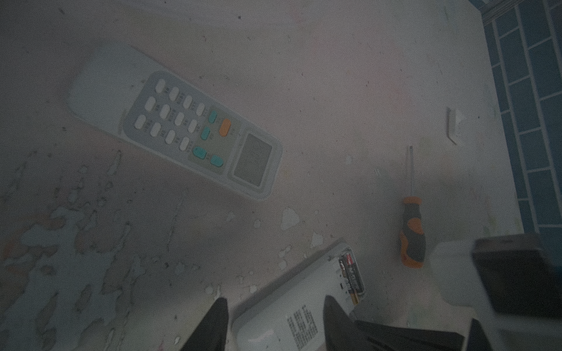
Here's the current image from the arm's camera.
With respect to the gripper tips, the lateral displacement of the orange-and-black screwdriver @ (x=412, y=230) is 17 centimetres to the right.
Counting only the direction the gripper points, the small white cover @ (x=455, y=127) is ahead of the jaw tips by 28 centimetres.
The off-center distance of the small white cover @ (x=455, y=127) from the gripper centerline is 32 centimetres to the right.
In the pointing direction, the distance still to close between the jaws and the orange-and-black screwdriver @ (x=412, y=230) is 12 centimetres.
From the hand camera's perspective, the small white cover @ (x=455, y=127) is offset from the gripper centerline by 3 centimetres up.
